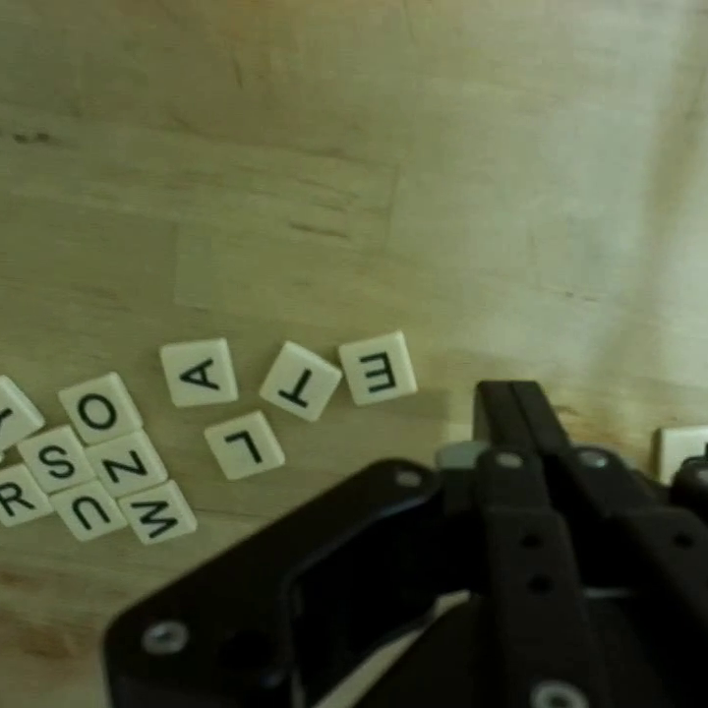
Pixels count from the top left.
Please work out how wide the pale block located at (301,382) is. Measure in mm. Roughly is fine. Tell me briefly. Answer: Best guess: 19 mm.
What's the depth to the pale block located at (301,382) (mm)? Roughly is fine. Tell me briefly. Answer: Estimated at 205 mm.
